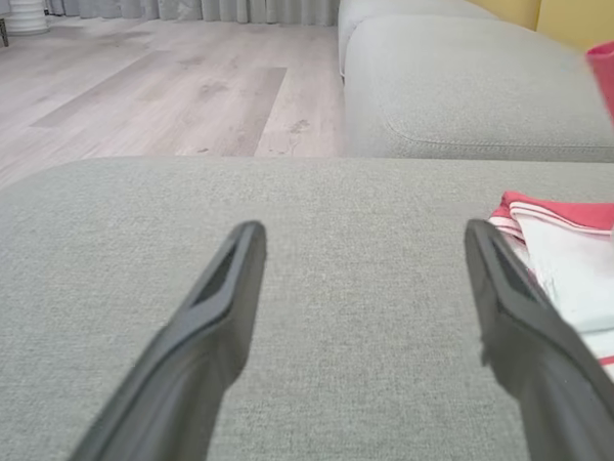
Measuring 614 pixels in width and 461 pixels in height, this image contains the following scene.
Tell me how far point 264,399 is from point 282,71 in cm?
222.6

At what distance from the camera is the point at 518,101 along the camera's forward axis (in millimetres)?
672

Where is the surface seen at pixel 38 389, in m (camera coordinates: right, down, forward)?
(-0.118, 0.070, 0.236)

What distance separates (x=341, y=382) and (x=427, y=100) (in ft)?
1.83

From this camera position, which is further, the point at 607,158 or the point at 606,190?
the point at 607,158

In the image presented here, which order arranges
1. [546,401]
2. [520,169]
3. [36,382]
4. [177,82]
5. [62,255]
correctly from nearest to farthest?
[546,401] → [36,382] → [62,255] → [520,169] → [177,82]

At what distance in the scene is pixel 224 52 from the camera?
8.621 ft

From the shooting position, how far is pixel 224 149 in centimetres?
146.3

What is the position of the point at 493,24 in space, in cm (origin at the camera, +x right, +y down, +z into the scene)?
(51.4, -57.1, 129.7)

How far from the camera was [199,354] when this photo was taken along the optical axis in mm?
73

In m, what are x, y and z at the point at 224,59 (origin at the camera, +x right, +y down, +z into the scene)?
(-0.400, -0.837, 2.455)

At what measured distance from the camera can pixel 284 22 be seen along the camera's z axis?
355.0 cm

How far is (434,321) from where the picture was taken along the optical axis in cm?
25.5

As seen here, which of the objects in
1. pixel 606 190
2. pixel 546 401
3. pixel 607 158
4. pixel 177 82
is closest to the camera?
pixel 546 401

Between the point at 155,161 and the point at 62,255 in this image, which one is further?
the point at 155,161

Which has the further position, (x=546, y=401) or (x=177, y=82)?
(x=177, y=82)

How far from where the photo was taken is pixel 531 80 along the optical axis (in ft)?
2.44

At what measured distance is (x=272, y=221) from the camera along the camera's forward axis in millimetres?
347

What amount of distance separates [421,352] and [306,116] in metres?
1.57

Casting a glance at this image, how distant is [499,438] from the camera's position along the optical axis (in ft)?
0.66

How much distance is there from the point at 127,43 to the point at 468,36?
2.28m

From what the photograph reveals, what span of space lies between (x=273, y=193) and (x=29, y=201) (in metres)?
0.19

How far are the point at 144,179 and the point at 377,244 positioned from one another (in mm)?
219
